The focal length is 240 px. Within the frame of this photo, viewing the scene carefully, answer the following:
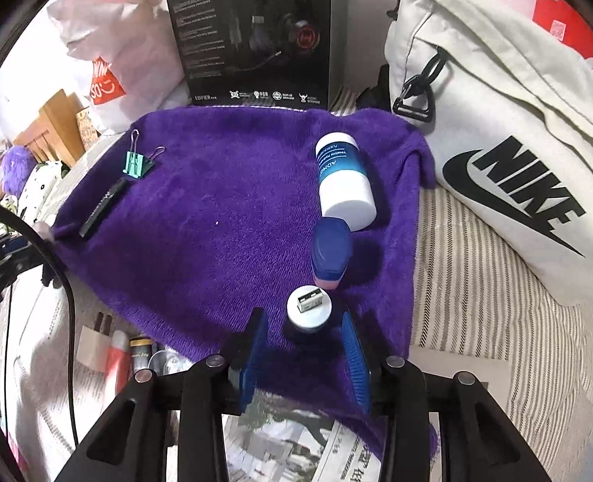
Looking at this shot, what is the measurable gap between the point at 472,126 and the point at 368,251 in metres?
0.123

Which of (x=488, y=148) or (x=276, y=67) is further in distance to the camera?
(x=276, y=67)

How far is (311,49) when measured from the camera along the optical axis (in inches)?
7.95

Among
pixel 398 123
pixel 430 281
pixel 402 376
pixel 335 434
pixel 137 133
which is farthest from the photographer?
pixel 137 133

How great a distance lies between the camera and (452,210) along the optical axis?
0.182 m

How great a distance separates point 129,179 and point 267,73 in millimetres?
204

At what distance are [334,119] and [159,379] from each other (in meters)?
0.220

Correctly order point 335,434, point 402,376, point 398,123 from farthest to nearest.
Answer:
point 398,123, point 335,434, point 402,376

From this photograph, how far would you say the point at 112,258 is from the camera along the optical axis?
17.1 cm

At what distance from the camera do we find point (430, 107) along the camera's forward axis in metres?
0.143

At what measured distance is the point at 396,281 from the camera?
0.384 ft

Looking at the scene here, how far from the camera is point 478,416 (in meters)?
0.040

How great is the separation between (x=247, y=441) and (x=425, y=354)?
121 millimetres

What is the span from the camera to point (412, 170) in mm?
159

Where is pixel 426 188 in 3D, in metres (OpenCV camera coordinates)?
(0.118, -0.050, 0.196)

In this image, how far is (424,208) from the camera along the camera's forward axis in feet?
0.607

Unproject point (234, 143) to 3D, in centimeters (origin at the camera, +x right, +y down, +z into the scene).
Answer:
(-6.5, -10.1, 23.2)

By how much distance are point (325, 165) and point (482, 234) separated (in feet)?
0.494

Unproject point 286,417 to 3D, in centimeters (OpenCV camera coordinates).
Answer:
(-0.6, 10.0, 11.1)

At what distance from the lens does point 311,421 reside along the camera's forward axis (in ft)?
0.358

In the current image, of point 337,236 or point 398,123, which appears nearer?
point 337,236

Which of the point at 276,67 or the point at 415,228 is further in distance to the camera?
the point at 276,67

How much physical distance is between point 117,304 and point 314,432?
13.8 cm
